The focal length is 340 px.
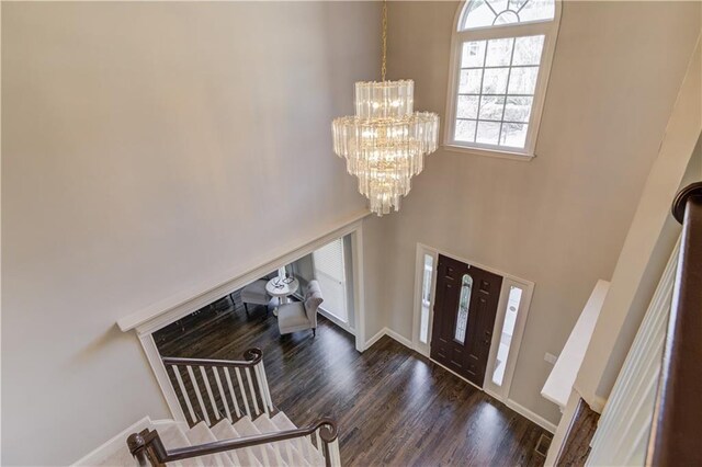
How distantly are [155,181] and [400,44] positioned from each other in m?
3.24

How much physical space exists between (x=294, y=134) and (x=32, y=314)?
2644mm

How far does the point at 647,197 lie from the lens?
4.76 feet

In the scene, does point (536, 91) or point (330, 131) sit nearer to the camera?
point (536, 91)

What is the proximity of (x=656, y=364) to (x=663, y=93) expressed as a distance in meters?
2.86

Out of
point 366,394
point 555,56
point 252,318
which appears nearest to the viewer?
point 555,56

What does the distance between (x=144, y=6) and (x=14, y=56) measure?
86cm

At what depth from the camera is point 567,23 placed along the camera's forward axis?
2.94 meters

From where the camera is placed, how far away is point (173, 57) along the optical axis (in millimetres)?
2588

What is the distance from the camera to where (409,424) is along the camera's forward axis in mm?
4609

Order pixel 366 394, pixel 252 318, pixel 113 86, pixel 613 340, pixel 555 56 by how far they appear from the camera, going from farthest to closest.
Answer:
pixel 252 318 > pixel 366 394 > pixel 555 56 > pixel 113 86 > pixel 613 340

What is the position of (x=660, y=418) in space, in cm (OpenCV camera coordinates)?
(41, 25, 45)

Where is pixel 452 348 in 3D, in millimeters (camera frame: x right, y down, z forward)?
(1579, 1784, 5219)

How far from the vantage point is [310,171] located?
396 centimetres

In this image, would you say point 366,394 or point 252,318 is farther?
point 252,318

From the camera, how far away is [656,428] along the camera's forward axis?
0.45 m

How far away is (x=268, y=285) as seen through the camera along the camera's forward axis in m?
7.04

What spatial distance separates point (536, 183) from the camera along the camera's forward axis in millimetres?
3564

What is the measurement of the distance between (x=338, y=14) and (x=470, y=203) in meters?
2.62

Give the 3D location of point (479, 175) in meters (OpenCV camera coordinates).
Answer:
(1.53, -0.68, 3.98)

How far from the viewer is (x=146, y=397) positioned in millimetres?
3219

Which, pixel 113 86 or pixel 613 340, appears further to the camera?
pixel 113 86

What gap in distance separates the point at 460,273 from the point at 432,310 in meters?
0.94
